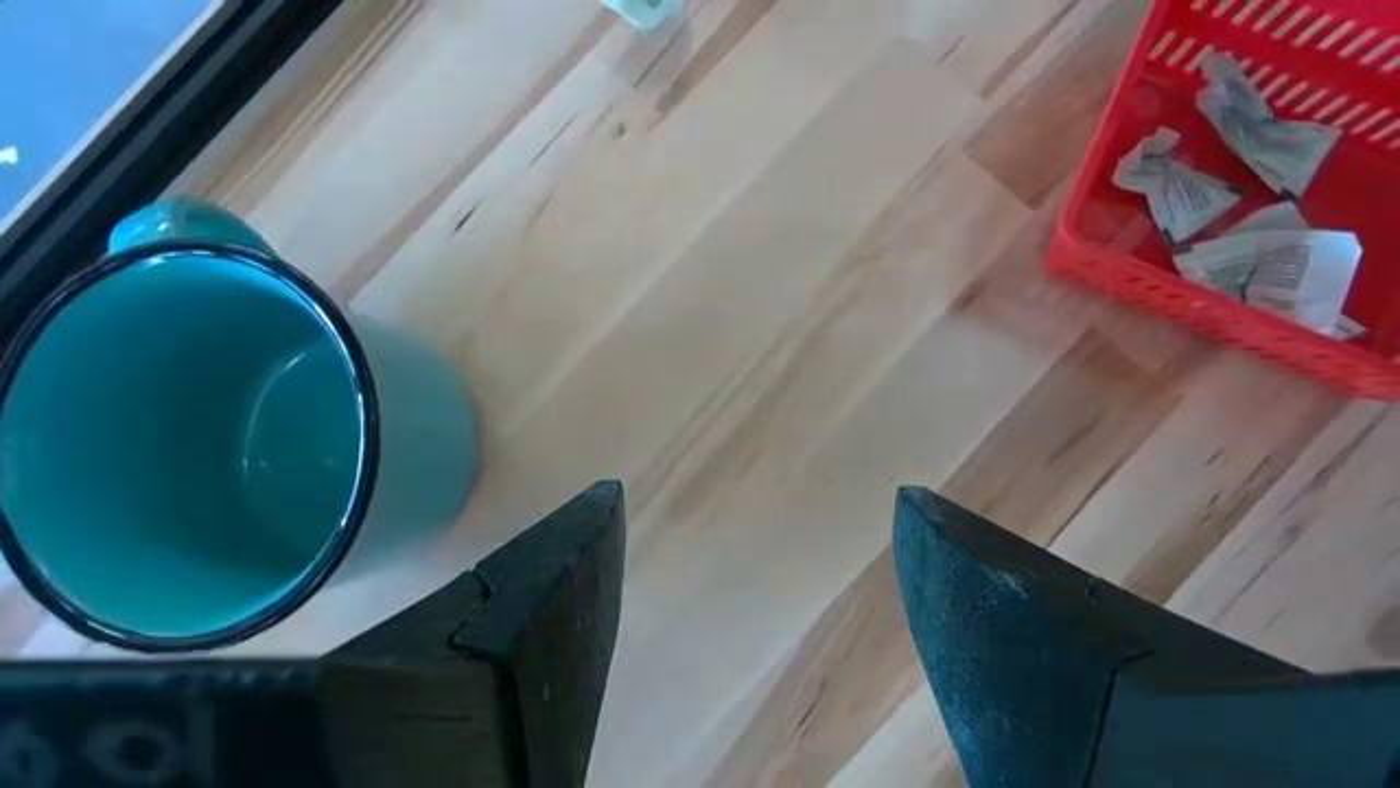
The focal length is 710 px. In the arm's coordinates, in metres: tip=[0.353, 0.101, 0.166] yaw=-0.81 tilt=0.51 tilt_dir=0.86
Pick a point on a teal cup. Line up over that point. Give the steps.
Teal cup: pixel (200, 416)
Spot straight below the gripper: (756, 518)
Offset right in the image ≈ -0.197 m
Offset up in the image ≈ 0.035 m
Image right, in the arm's axes = (cos(yaw), sin(yaw)) = (cos(-0.81), sin(-0.81)) = (0.689, -0.724)
Image up, in the arm's axes = (-sin(yaw), cos(yaw)) = (0.724, 0.689)
Move = offset right · image right + offset up · image up = -0.197 · (0.689, -0.724) + 0.035 · (0.724, 0.689) = (-0.110, 0.167) m
Target = tip + move = (0.353, 0.101) + (-0.110, 0.167) = (0.243, 0.268) m
Length of the move = √((-0.110)² + 0.167²) = 0.200 m
Lined up already (within 0.02 m)? 0.200 ≥ 0.02, so no
